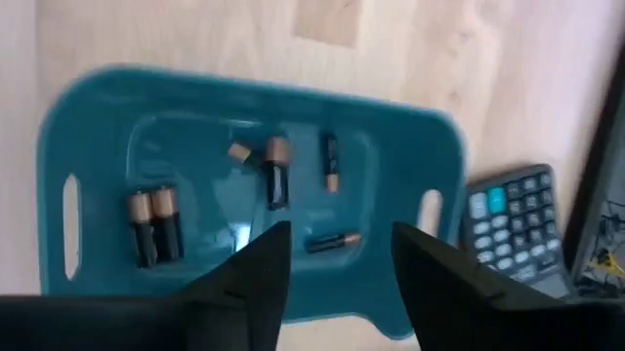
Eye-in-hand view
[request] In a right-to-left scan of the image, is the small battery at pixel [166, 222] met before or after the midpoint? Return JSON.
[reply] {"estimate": "after"}
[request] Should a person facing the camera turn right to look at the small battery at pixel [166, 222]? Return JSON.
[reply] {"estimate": "yes"}
